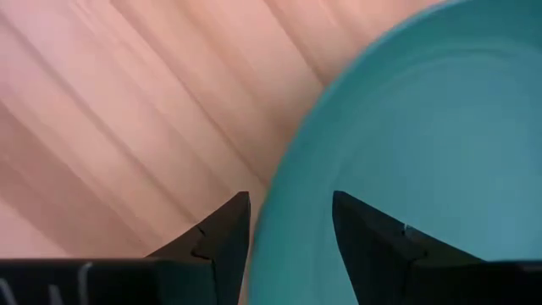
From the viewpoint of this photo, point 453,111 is 0.142 metres away.
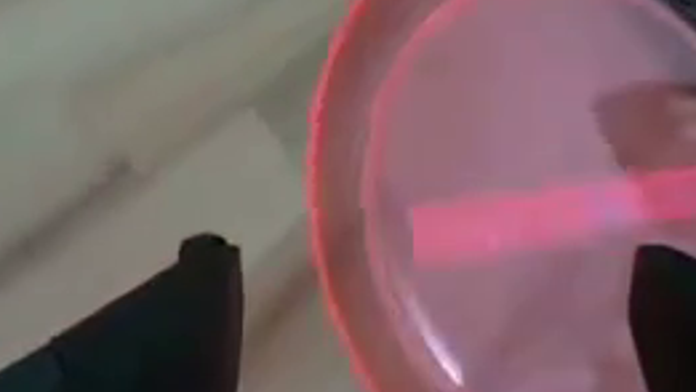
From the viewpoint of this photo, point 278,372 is 0.271 metres away.
